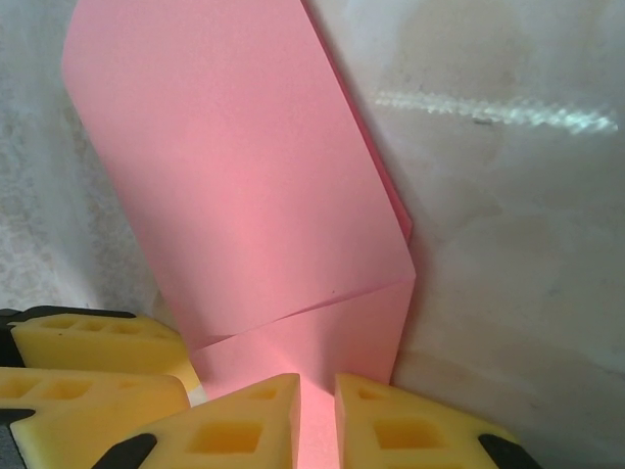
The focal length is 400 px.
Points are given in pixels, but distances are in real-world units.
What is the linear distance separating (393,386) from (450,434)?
20mm

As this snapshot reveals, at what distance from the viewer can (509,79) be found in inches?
2.14

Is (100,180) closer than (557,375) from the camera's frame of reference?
No

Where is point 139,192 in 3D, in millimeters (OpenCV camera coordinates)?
(-57, -14, 132)

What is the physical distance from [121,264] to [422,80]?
0.466 ft

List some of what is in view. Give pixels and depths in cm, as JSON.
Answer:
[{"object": "paper", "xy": [236, 175], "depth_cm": 9.6}]

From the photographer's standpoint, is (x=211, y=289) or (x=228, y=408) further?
(x=211, y=289)

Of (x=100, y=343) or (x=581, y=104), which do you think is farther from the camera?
(x=100, y=343)

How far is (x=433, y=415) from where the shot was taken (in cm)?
6.9

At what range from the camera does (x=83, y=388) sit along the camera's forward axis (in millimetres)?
100

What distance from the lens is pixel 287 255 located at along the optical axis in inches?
3.58

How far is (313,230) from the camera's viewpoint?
0.08 metres

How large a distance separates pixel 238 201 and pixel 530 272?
6.5cm

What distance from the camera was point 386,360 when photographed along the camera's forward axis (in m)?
0.08

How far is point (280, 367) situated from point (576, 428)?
66mm

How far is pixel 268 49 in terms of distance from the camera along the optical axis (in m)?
0.08

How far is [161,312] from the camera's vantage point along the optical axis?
0.484 ft

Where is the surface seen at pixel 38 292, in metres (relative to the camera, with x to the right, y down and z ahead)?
(-0.187, 0.040, 0.273)
